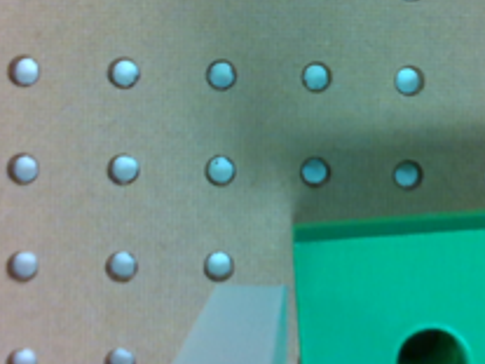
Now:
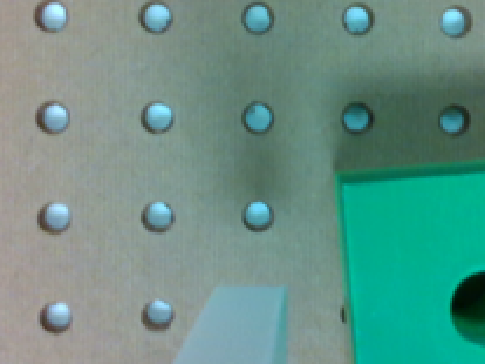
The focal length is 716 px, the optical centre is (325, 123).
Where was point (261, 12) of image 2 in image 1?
[224, 69]
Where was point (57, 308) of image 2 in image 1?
[23, 355]
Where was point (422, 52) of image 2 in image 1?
[378, 109]
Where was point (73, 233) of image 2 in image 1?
[40, 282]
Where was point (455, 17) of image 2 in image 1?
[409, 76]
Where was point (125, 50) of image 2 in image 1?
[93, 105]
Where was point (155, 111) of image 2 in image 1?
[122, 163]
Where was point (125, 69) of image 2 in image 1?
[92, 123]
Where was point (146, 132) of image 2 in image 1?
[112, 184]
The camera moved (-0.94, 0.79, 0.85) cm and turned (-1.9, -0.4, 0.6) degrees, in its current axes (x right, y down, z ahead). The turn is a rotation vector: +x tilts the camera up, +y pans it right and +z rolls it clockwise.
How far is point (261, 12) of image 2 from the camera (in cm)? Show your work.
Match in image 1: (224, 69)
Lens distortion: small
With the camera's turn undone = (224, 69) rotated by (1.9, 0.4, -0.6) degrees = (228, 46)
Shift in y = 46 − 12 = 34 px
Pixels from centre = 46 − 123 = -77 px
Depth = (focal length × move down − pixels from centre × move ahead) / shift = (716 × 0.79 − (-77) × 0.85) / 34 = (565.64 − (-65.45)) / 34 = 631.09 / 34 = 18.6 cm
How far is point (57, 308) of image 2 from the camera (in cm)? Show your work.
Match in image 1: (23, 355)
Lens distortion: small
With the camera's turn undone = (23, 355) rotated by (1.9, 0.4, -0.6) degrees = (34, 331)
Shift in x = 34 − 57 = -23 px
Pixels from centre = 34 − 325 = -291 px
Depth = (focal length × move right − pixels from centre × move ahead) / shift = (716 × (-0.94) − (-291) × 0.85) / (-23) = (-673.04 − (-247.35)) / (-23) = -425.69 / (-23) = 18.5 cm
